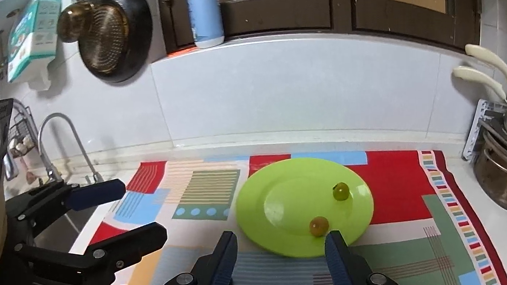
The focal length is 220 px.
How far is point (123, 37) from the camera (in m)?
0.28
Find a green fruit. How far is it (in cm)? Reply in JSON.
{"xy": [341, 192], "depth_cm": 34.9}
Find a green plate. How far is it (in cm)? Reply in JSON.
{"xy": [280, 198], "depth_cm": 37.4}
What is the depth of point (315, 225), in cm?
29.7
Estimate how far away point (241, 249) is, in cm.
30.5
